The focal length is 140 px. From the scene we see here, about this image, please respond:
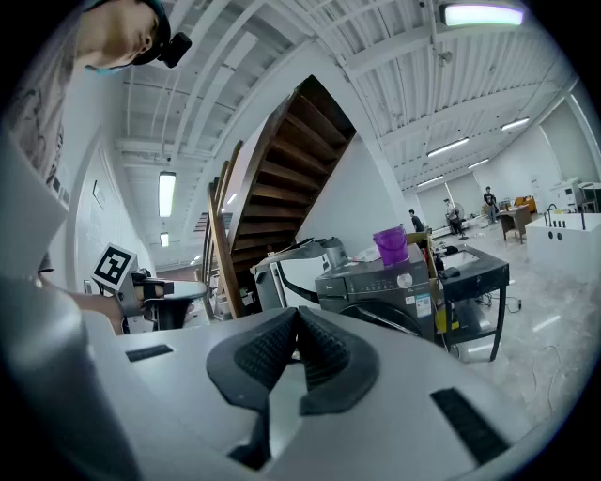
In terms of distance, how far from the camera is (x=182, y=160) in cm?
139.7

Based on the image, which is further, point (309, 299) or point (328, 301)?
point (309, 299)

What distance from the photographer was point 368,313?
1.992 feet

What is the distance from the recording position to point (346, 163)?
1.93 m

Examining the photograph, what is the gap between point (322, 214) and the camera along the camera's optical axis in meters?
2.24

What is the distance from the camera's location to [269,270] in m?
1.19

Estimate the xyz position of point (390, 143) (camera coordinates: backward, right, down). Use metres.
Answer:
(-2.009, 1.594, -1.723)

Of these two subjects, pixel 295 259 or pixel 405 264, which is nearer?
pixel 405 264

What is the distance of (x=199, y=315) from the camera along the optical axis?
3.32m

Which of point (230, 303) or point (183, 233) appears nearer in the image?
point (230, 303)

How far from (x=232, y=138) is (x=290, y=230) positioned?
1.61 metres

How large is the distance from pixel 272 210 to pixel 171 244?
12.127 feet

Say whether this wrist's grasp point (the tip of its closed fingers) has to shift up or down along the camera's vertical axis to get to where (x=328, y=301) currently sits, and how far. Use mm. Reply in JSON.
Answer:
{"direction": "down", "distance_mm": 307}

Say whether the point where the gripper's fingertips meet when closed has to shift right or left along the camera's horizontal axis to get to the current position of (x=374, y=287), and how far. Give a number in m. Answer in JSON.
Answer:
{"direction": "right", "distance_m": 0.347}

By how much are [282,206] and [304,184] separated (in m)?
0.45

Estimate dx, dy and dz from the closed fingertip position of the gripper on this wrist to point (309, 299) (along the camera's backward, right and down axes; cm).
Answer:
(-93.5, 6.9, 41.2)

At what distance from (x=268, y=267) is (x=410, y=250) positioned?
107.4 centimetres

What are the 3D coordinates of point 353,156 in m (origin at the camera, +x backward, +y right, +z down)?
(-1.848, 0.770, -1.222)

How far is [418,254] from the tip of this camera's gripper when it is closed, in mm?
773

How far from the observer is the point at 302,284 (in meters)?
1.07

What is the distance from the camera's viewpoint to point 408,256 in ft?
1.99

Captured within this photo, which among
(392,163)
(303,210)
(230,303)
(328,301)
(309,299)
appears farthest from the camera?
(392,163)

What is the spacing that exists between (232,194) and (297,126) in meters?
1.09

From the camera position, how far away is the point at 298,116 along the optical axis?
121.8 cm

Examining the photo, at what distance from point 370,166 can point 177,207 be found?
3.50 metres

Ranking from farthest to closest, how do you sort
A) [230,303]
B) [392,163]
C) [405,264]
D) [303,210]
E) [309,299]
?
[392,163]
[303,210]
[230,303]
[309,299]
[405,264]

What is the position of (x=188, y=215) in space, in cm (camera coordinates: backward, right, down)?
(-263.7, -251.7, -52.3)
